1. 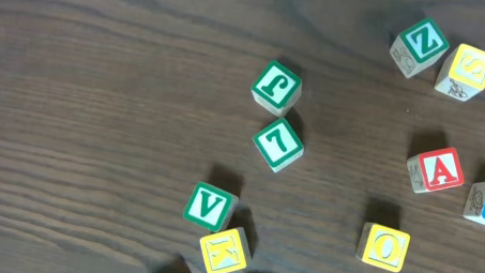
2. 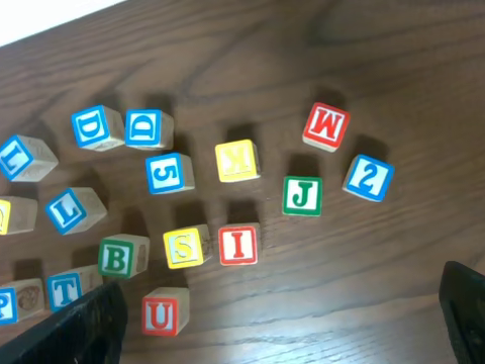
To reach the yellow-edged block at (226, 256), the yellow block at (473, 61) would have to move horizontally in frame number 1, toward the left.
